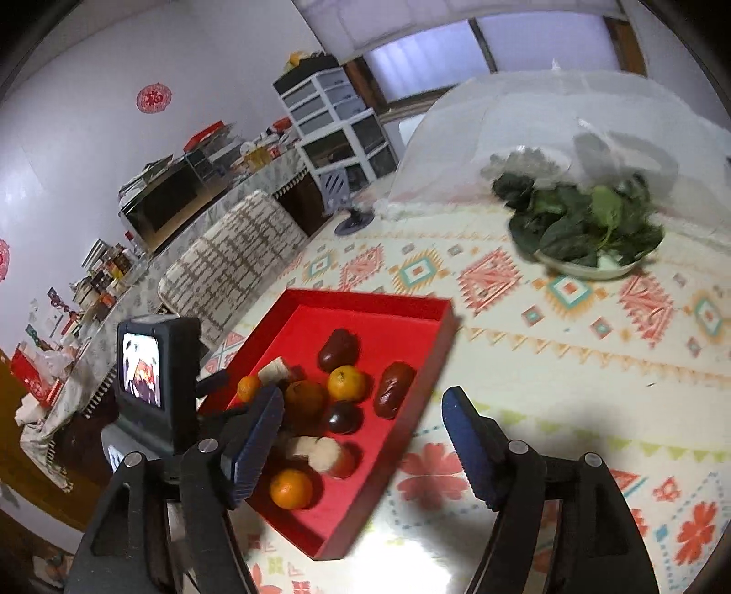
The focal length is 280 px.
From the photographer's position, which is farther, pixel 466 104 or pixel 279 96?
pixel 279 96

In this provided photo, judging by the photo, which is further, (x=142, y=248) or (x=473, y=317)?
(x=142, y=248)

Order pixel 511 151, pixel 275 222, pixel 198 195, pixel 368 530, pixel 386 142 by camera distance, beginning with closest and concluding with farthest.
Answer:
pixel 368 530 < pixel 511 151 < pixel 275 222 < pixel 198 195 < pixel 386 142

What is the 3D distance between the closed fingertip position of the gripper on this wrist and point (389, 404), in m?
0.088

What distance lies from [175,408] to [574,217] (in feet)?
1.162

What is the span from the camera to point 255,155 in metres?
1.260

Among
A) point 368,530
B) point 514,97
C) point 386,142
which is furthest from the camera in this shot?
point 386,142

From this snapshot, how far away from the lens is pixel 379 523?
6.41 inches

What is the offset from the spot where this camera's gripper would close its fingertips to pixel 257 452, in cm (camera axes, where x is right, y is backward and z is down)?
(-3.6, 4.8, 0.9)

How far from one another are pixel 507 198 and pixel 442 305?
0.537ft

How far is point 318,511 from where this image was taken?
0.184m

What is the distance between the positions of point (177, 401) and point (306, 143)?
156.0 centimetres

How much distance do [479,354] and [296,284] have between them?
1.040 ft

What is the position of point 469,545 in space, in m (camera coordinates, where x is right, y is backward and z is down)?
(0.071, -0.127, 0.150)

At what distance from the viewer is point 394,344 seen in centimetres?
27.4

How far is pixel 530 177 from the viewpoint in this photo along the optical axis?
267mm

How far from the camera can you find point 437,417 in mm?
206

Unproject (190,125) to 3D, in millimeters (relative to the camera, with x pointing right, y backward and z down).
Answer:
(-1116, -1267, -1241)

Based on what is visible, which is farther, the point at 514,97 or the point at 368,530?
the point at 514,97

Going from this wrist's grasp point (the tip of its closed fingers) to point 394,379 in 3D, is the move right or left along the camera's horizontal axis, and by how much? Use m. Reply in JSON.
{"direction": "right", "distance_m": 0.025}

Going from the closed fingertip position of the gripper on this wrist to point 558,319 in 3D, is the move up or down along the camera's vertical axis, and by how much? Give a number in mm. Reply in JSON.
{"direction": "up", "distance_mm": 33}

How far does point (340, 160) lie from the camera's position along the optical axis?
4.357ft

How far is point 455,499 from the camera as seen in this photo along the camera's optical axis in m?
0.155

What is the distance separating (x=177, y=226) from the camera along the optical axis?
1033 mm

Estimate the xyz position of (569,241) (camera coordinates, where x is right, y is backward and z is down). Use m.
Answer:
(0.196, -0.204, -0.069)

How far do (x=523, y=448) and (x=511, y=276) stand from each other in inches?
9.42

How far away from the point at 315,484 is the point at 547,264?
0.309m
